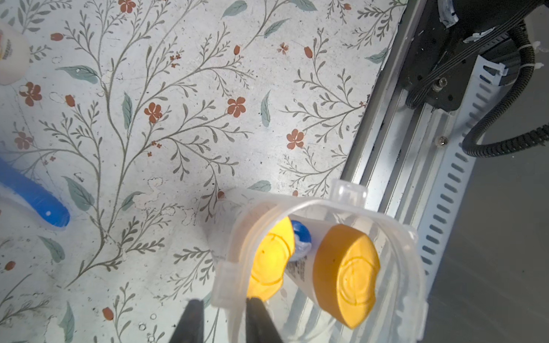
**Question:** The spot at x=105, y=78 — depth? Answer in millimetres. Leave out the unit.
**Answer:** 186

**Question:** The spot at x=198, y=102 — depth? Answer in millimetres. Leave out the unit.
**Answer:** 212

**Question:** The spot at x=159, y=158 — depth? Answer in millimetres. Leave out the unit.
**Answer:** 201

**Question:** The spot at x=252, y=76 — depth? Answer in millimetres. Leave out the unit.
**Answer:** 229

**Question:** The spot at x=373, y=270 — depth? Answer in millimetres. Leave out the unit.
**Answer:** 126

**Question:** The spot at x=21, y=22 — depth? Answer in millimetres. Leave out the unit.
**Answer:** 165

